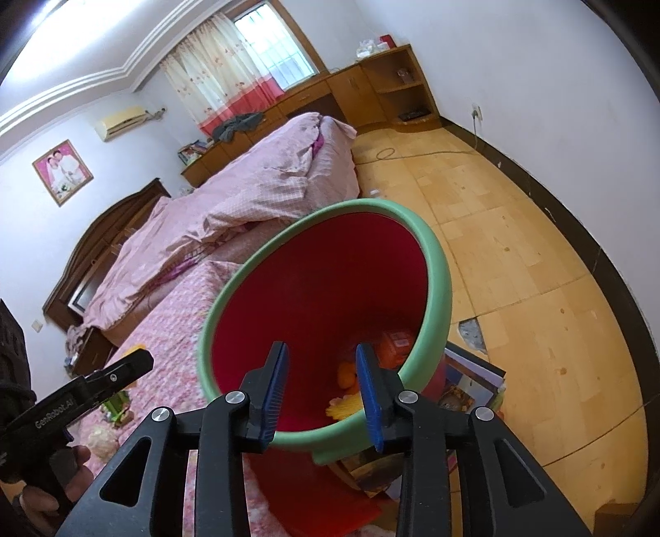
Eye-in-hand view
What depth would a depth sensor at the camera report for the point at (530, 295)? 61 cm
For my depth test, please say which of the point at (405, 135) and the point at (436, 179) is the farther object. the point at (405, 135)
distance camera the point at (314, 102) 236 cm
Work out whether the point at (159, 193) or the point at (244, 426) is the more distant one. the point at (159, 193)
